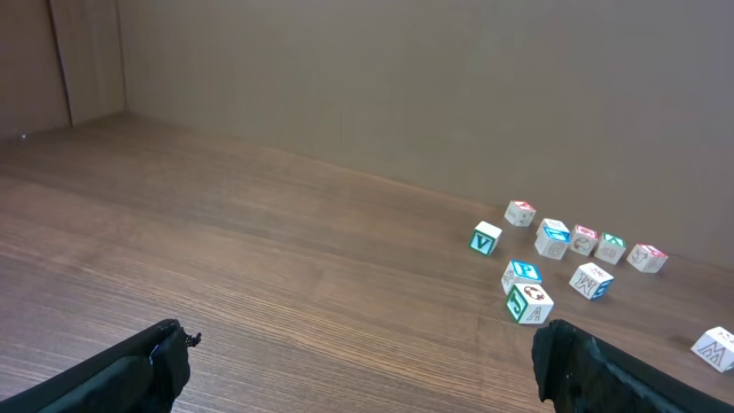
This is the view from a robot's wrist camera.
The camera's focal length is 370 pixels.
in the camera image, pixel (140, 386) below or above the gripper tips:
below
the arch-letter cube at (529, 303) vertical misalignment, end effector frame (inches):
down by 6.8
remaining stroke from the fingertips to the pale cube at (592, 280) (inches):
11.2
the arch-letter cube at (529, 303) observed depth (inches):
14.4
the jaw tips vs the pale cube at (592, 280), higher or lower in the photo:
lower
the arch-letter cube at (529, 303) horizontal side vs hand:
right
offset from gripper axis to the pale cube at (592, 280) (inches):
right by 10.5, then down by 7.8
